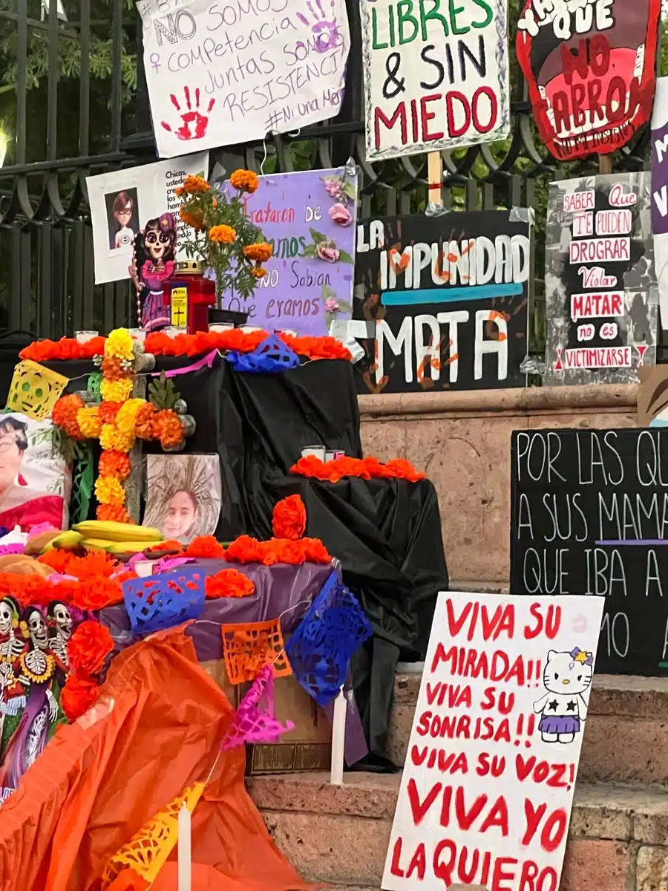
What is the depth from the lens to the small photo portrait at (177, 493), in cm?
585.5
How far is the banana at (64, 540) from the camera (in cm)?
560.9
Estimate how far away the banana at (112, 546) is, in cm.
557.0
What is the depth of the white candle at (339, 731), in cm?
539.5
